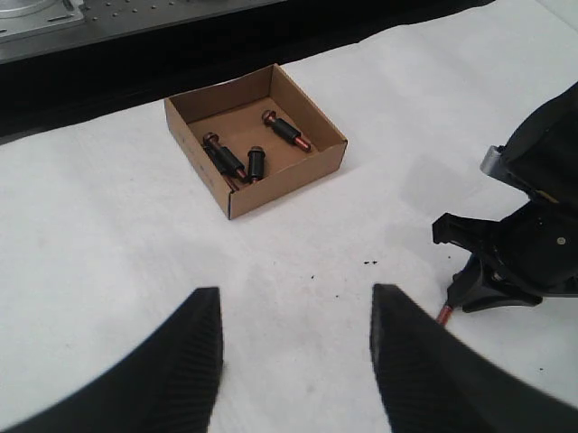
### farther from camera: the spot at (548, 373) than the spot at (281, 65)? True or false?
false

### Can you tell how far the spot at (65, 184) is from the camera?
46.7 centimeters

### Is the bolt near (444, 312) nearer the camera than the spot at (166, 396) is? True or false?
false

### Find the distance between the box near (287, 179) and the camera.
46.8 centimeters

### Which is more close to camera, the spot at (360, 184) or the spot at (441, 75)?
the spot at (360, 184)

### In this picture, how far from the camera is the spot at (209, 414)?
10.5 centimeters

